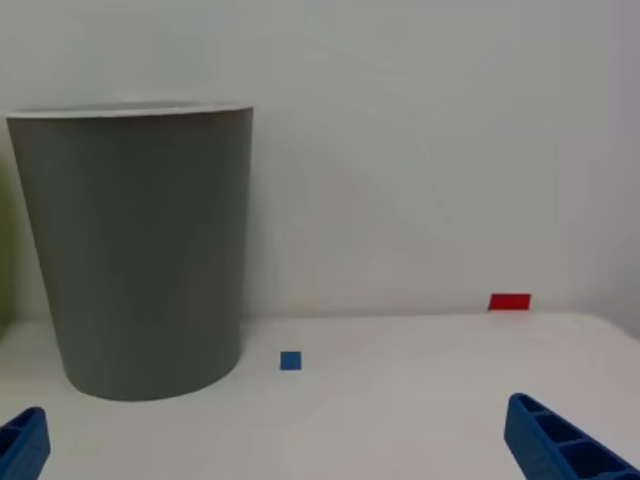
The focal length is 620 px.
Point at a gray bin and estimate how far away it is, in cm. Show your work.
Position in the image: (138, 243)
Edge pixels: (39, 256), (243, 248)
Size in the image = √((243 - 39)² + (256 - 248)²) = 204 px
True size ≈ 16.4 cm
Depth = focal length · true size / size in the image = 620 · 16.4 / 204 = 49.8 cm
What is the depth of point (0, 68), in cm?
59.7
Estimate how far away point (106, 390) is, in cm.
50.3
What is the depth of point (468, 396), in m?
0.499
